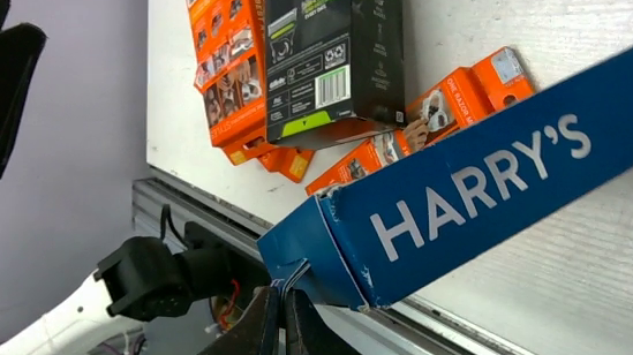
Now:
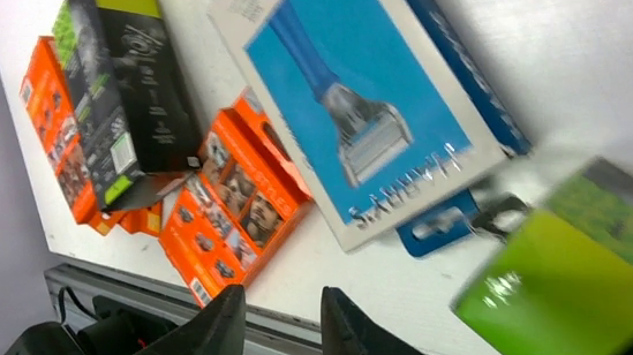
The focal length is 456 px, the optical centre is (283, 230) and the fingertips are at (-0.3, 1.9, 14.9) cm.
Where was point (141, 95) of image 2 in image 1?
[369, 26]
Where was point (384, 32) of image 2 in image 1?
out of view
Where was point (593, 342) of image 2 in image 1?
out of view
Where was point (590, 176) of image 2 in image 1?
out of view
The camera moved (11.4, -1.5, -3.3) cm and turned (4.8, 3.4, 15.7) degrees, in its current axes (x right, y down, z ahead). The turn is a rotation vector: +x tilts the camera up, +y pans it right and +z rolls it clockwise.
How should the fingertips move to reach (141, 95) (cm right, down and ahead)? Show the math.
Same point in image 1: (369, 26)
Lens distortion: small
With the camera's turn undone = (369, 26) rotated by (-4.8, -3.4, -15.7) degrees = (288, 60)
Parallax in x = 288 - 141 = 147 px
Pixels from centre = 288 - 283 = 5 px
Depth = (focal length * move right - pixels from centre * move ahead) / parallax = (456 * 11.4 - 5 * (-3.3)) / 147 = (5198.4 - (-16.5)) / 147 = 5214.9 / 147 = 35.5 cm
Right of the camera ≈ -11.2 cm
Down from the camera ≈ -10.6 cm
Offset = (right, down, depth) - fingertips = (-11.2, -10.6, 35.5) - (-0.3, 1.9, 14.9) = (-10.9, -12.5, 20.6) cm
Is that point where the fingertips would close? no
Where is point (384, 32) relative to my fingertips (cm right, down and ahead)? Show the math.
Same point in image 1: out of view, so can't triangulate
Estimated depth ≈ 22.7 cm
Right of the camera = (x - centre x) * depth / focal length = (384 - 283) * 22.7 / 456 = 5.0 cm
Down from the camera = (y - centre y) * depth / focal length = (32 - 230) * 22.7 / 456 = -9.9 cm
Offset = (right, down, depth) - fingertips = (5.0, -9.9, 22.7) - (-0.3, 1.9, 14.9) = (5.3, -11.8, 7.8) cm
Is that point where the fingertips would close? no
